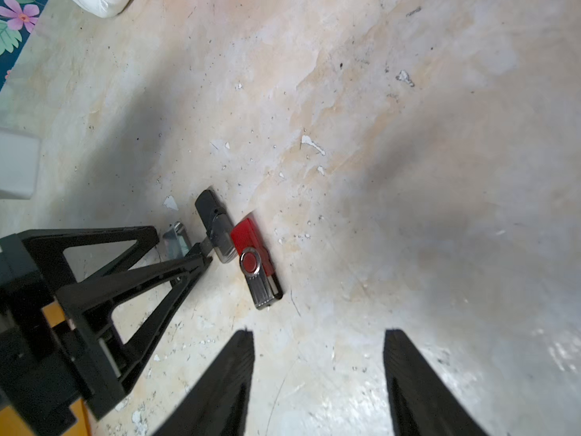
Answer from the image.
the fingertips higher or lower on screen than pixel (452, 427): higher
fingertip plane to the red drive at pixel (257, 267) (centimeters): 7.2
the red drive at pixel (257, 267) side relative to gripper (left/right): left
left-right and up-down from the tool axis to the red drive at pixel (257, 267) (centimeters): 3.6 left / 2.8 down
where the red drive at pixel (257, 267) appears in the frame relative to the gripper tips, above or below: above
